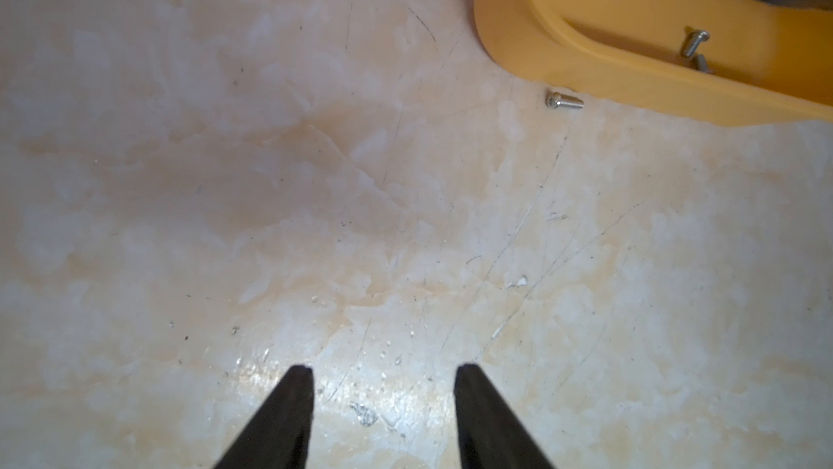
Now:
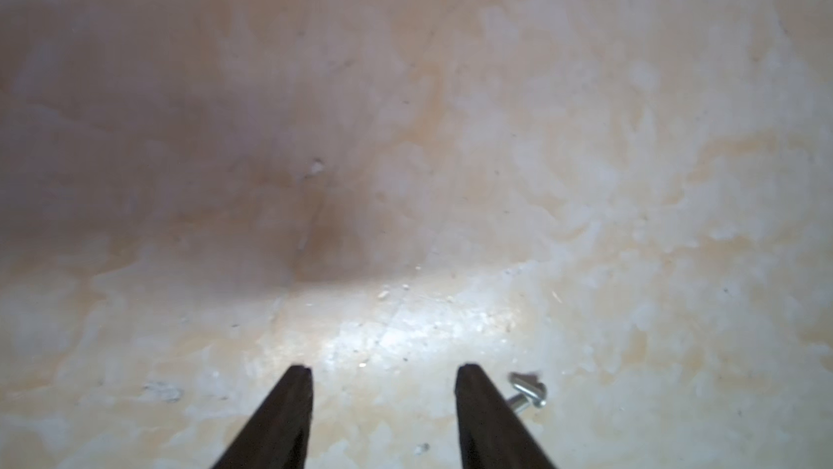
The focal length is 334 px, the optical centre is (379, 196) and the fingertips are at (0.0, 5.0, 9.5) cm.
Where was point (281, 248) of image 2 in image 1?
[480, 332]
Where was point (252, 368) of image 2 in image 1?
[431, 418]
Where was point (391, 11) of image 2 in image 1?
[600, 193]
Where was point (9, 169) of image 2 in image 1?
[325, 207]
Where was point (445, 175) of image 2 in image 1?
[601, 318]
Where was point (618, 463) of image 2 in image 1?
out of view
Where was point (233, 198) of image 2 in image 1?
[462, 283]
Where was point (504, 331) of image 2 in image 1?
[607, 450]
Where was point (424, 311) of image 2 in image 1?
[559, 415]
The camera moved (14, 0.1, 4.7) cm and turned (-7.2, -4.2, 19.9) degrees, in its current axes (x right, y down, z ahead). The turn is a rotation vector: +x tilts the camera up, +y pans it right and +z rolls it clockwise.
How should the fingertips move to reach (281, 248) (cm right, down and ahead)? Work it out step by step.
Match in image 1: (480, 332)
Lens distortion: small
Without the rotation = (480, 332) rotated by (7.2, 4.2, -19.9) degrees = (536, 244)
Parallax in x = 536 - 281 = 255 px
Pixels from centre = 536 - 379 = 157 px
Depth = (focal length × move right - pixels from centre × move ahead) / parallax = (334 × 14 - 157 × 4.7) / 255 = (4676 - 737.9) / 255 = 3938.1 / 255 = 15.4 cm
Right of the camera = (x - centre x) × depth / focal length = (281 - 379) × 15.4 / 334 = -4.5 cm
Down from the camera = (y - centre y) × depth / focal length = (248 - 196) × 15.4 / 334 = 2.4 cm
Offset = (right, down, depth) - fingertips = (-4.5, 2.4, 15.4) - (0.0, 5.0, 9.5) = (-4.5, -2.6, 5.9) cm
Between the fingers? no
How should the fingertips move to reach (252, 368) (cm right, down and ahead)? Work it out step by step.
Match in image 1: (431, 418)
Lens distortion: small
Without the rotation = (431, 418) rotated by (7.2, 4.2, -19.9) degrees = (514, 334)
Parallax in x = 514 - 252 = 262 px
Pixels from centre = 514 - 379 = 135 px
Depth = (focal length × move right - pixels from centre × move ahead) / parallax = (334 × 14 - 135 × 4.7) / 262 = (4676 - 634.5) / 262 = 4041.5 / 262 = 15.4 cm
Right of the camera ≈ -5.9 cm
Down from the camera ≈ 7.5 cm
Offset = (right, down, depth) - fingertips = (-5.9, 7.5, 15.4) - (0.0, 5.0, 9.5) = (-5.9, 2.5, 5.9) cm
Between the fingers? no
